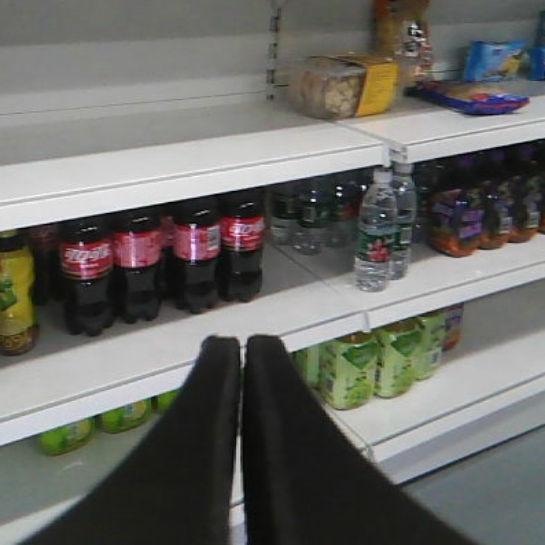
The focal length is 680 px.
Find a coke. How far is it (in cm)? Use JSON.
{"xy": [242, 224], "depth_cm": 108.9}
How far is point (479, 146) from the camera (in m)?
1.111
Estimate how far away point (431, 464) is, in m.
1.351
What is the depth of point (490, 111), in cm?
118.4
